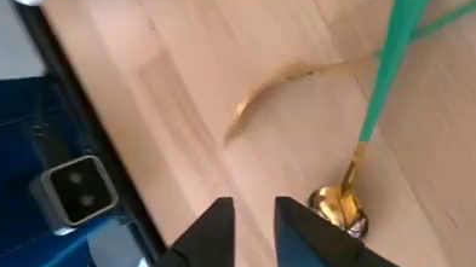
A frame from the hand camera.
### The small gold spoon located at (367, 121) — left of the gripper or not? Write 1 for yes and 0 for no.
0

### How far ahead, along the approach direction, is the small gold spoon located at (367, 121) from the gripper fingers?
around 0.081 m

